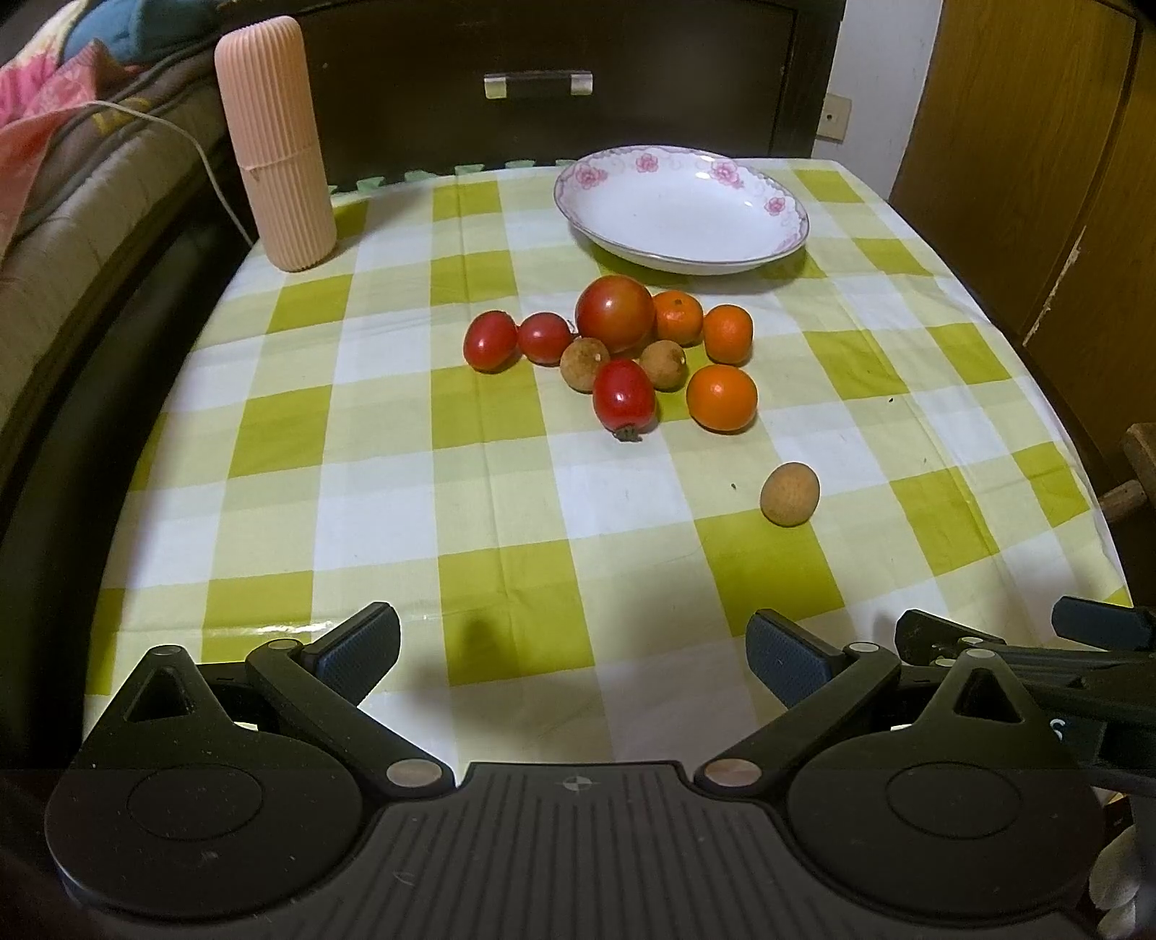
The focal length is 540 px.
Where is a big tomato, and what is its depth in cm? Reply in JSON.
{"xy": [615, 313], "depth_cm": 26.5}
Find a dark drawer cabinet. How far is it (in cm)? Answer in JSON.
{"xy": [542, 80], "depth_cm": 35.2}
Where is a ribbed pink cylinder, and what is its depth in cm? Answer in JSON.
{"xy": [277, 145], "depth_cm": 25.0}
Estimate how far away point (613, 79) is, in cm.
37.0
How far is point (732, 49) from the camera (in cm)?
34.6
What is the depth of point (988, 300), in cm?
65.8
